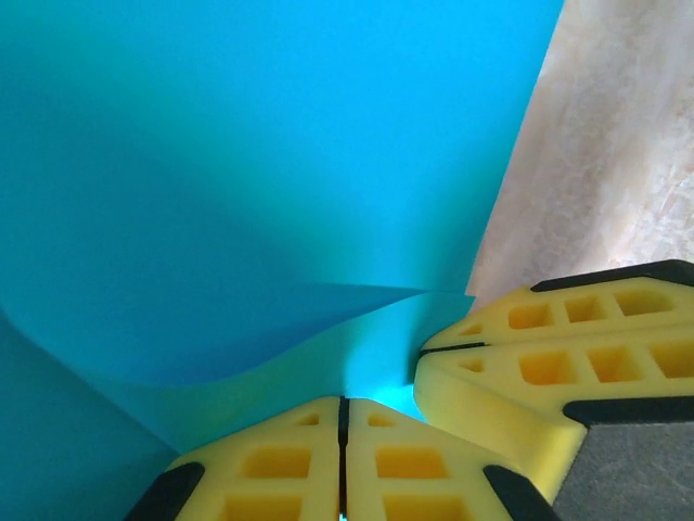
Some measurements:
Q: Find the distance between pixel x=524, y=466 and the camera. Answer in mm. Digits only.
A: 80
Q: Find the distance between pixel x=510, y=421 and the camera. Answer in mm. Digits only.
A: 81
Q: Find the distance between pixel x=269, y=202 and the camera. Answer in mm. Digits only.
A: 65
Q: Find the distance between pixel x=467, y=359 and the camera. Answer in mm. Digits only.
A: 96
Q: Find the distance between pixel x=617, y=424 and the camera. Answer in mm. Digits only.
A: 69
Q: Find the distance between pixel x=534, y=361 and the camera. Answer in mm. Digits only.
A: 91
